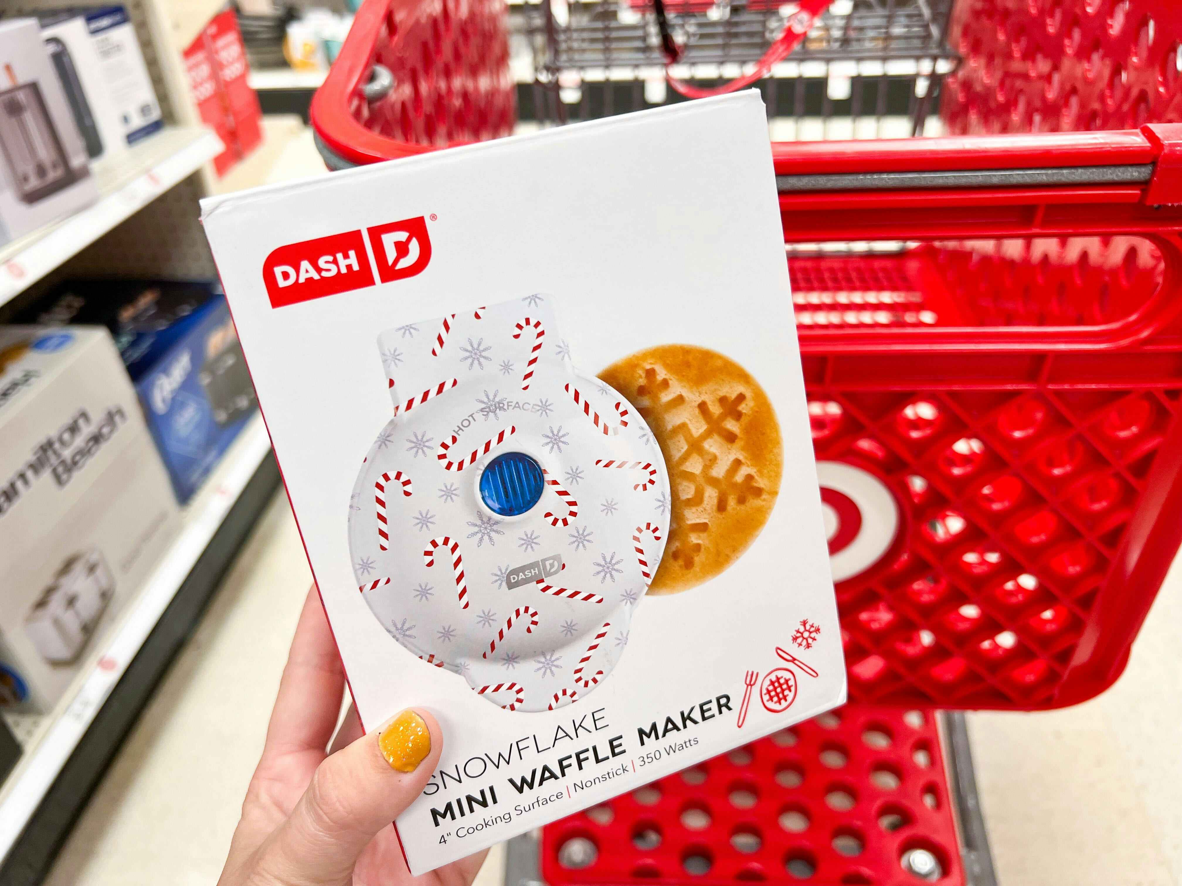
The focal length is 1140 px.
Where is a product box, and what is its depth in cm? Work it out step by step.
Pixel: (545, 451)
Opposite edges: (480, 144), (622, 788)
Apparent size = √((622 - 480)² + (788 - 144)²) = 659 px
Real size ≈ 17.5 cm
Distance from the camera = focal length · real size / apparent size = 1140 · 17.5 / 659 = 30.3 cm
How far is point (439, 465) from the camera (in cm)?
29.8
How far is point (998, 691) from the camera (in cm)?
43.6
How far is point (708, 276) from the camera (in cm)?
29.8
